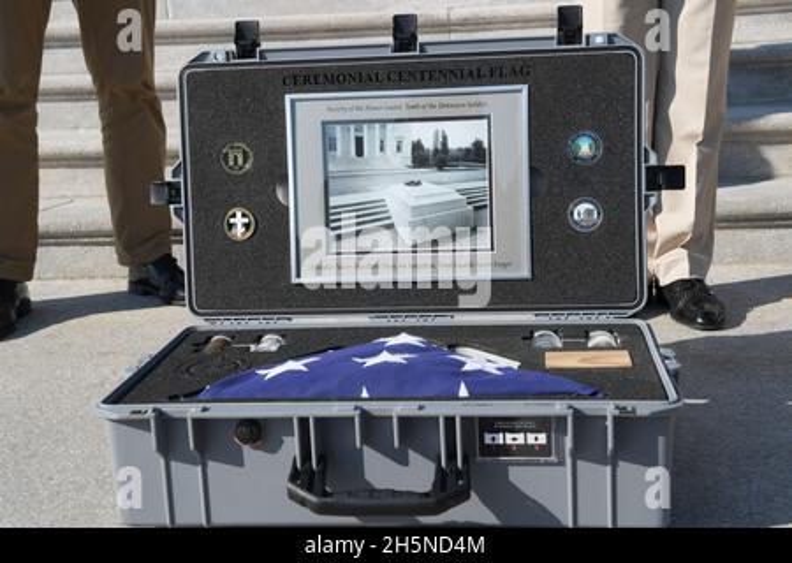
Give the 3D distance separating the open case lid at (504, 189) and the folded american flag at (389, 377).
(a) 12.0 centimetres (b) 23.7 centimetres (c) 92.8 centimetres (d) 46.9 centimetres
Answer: (d)
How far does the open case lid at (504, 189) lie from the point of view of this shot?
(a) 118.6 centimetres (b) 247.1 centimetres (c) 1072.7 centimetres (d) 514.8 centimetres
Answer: (b)
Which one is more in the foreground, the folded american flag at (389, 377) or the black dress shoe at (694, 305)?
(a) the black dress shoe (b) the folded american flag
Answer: (b)
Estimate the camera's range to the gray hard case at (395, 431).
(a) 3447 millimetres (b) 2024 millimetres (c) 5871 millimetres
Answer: (b)
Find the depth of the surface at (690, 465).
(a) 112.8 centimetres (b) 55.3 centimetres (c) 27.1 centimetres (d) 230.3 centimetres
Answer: (d)
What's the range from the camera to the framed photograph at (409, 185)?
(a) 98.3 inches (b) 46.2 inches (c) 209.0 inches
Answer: (a)
